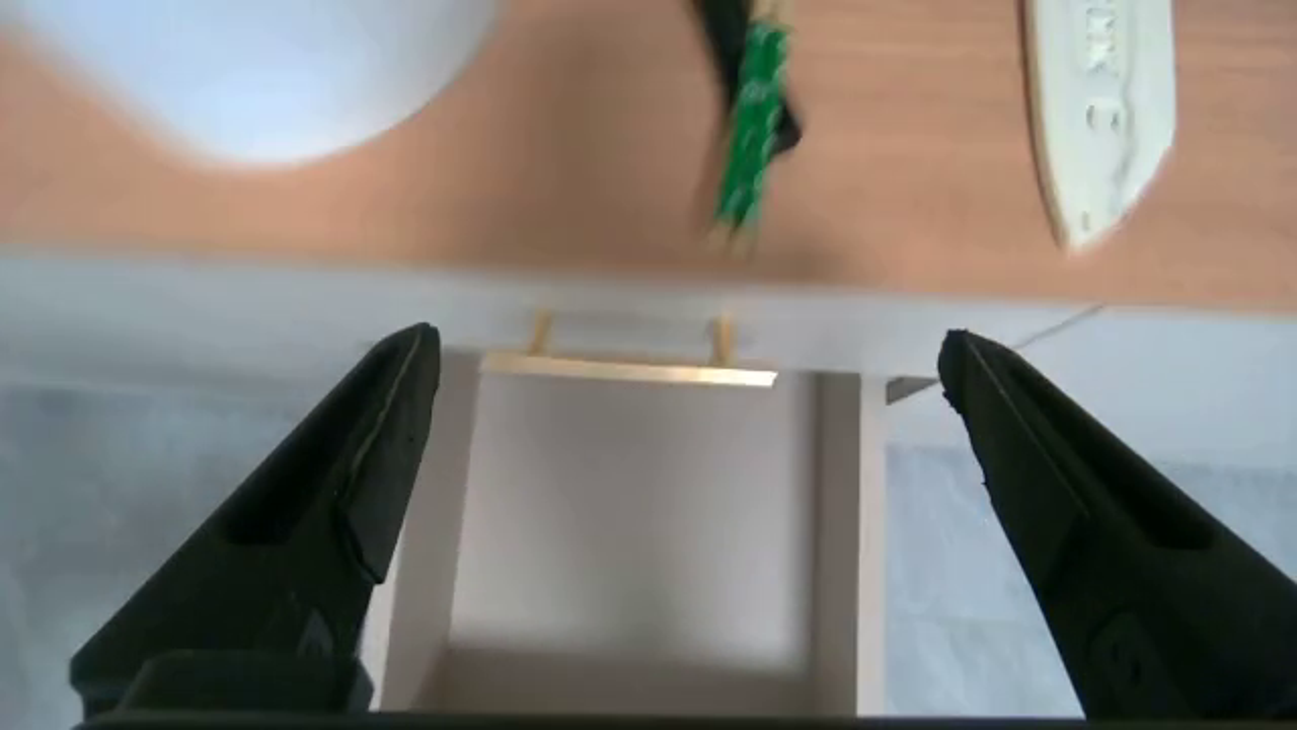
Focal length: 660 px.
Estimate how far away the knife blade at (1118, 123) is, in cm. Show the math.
Physical size: about 5.0 cm
Endpoints: (1030, 127), (1174, 121)
Size in pixels = sqrt((1174 - 1030)^2 + (127 - 121)^2) = 144 px
Distance = focal length * physical size / size in pixels = 660 * 5.0 / 144 = 22.9 cm
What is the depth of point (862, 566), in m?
0.444
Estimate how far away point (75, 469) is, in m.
0.979
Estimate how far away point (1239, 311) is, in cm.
21.6
